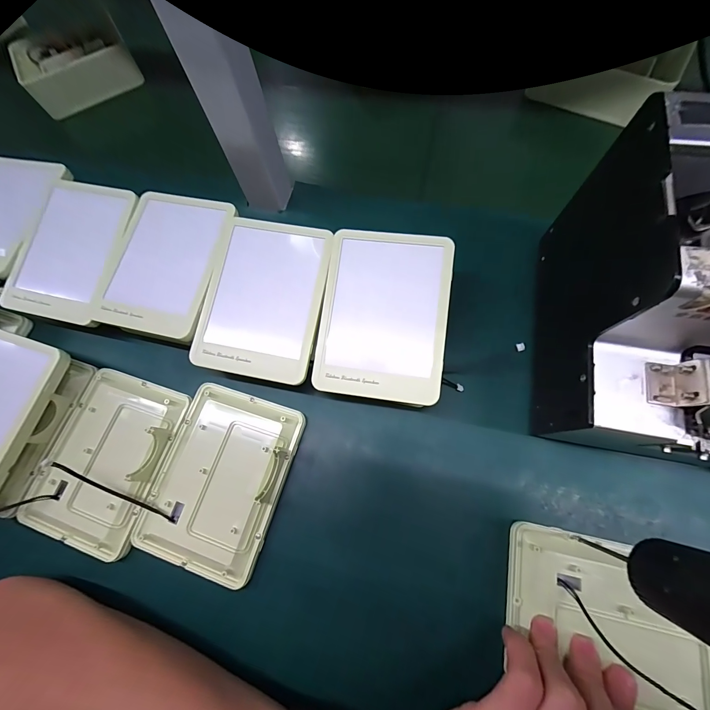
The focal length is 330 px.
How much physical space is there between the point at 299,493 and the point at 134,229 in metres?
0.288

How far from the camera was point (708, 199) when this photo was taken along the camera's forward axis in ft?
0.671

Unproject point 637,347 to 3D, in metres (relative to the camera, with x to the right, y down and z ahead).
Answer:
(0.177, -0.005, 0.215)

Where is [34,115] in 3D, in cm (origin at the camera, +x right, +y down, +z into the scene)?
(-44.9, -33.4, 45.4)

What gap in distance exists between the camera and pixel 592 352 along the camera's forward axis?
0.211 meters

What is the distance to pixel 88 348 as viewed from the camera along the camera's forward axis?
0.377m

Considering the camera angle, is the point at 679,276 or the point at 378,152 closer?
the point at 679,276

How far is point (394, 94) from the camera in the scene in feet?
1.268

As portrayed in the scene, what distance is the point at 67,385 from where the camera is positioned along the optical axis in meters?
0.287

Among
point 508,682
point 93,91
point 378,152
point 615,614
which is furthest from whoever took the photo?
point 93,91

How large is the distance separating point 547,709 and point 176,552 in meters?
0.247

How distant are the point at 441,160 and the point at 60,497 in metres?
0.503

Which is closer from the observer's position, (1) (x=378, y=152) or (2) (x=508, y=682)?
(2) (x=508, y=682)

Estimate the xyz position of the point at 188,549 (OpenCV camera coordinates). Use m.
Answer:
(-0.126, 0.148, 0.252)

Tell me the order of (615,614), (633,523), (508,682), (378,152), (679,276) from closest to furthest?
(679,276) → (508,682) → (615,614) → (633,523) → (378,152)

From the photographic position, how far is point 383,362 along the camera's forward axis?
28.0 cm

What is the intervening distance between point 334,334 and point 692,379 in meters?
0.226

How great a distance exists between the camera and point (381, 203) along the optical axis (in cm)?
38.9

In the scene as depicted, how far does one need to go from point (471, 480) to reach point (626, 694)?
13.9 centimetres

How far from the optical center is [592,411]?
20.2 cm

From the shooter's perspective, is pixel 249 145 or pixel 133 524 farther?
pixel 249 145

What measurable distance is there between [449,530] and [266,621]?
15.2 centimetres

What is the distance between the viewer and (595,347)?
212 mm
